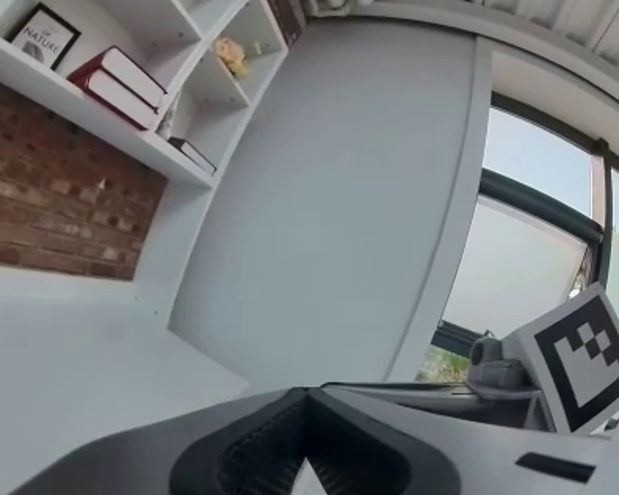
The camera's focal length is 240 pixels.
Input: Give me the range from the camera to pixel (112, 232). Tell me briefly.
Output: The distance from the camera to pixel (112, 232) is 28.0 inches.
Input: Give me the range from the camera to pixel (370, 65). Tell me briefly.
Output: The distance from the camera to pixel (370, 65) is 42.7 inches.
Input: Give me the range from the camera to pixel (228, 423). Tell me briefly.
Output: The distance from the camera to pixel (228, 423) is 2.6 inches.
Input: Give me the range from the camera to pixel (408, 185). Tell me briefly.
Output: The distance from the camera to pixel (408, 185) is 36.1 inches.
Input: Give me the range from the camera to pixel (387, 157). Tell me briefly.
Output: The distance from the camera to pixel (387, 157) is 37.8 inches.
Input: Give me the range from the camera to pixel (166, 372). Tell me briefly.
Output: The distance from the camera to pixel (166, 372) is 19.3 inches.
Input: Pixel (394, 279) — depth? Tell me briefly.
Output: The z-distance from the camera to pixel (394, 279) is 34.0 inches.
